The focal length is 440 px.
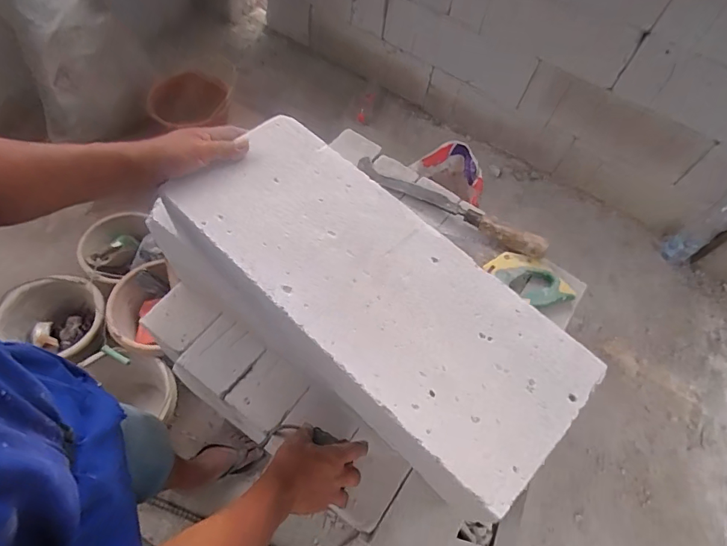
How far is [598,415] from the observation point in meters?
1.296

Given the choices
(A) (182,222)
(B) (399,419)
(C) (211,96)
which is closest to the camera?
(B) (399,419)

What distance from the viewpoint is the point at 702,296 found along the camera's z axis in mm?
1539

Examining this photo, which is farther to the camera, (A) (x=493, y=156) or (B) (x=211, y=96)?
(A) (x=493, y=156)

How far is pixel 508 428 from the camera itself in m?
0.415

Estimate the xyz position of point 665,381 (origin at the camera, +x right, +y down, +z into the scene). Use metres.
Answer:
(0.952, 0.340, 1.400)

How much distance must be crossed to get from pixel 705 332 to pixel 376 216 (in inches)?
59.13

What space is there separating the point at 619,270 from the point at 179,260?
1.491 meters

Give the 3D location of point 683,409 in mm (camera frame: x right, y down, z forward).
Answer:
(975, 416, 1355)

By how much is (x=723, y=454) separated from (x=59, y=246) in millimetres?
2148

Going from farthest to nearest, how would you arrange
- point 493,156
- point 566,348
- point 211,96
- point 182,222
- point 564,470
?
point 493,156 → point 211,96 → point 564,470 → point 182,222 → point 566,348

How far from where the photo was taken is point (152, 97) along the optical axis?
152.7 cm

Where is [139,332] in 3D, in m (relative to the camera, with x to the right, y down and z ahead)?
(-0.587, 0.155, 1.165)

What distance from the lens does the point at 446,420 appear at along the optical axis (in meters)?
0.418

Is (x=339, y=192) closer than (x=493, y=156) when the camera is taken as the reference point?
Yes

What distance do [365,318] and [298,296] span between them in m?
0.073

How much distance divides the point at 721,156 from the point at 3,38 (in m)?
2.222

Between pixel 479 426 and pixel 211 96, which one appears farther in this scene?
pixel 211 96

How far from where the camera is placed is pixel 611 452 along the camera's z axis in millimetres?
1274

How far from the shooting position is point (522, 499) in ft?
3.837

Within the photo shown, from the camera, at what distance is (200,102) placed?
1.584 m

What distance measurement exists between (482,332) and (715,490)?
4.181 ft

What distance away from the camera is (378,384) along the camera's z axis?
42.8cm
